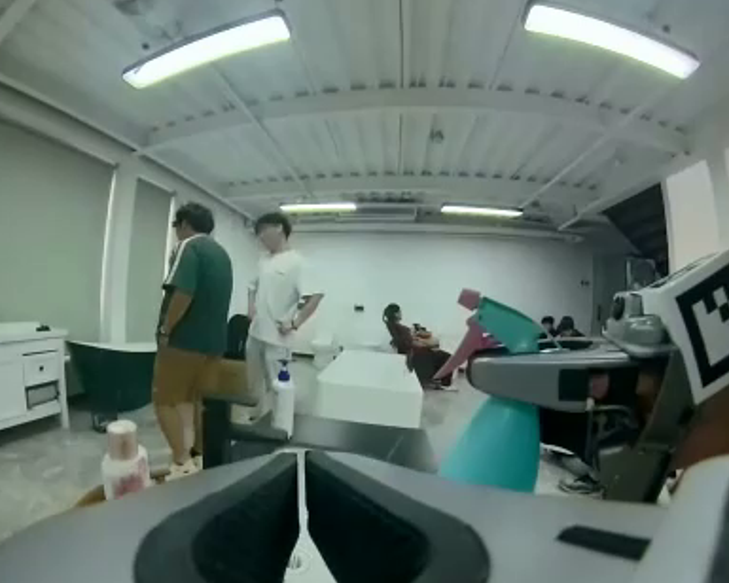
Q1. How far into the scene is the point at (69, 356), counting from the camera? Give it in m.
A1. approximately 1.6 meters

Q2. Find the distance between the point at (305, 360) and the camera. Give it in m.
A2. approximately 4.9 meters

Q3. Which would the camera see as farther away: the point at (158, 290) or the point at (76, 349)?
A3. the point at (158, 290)

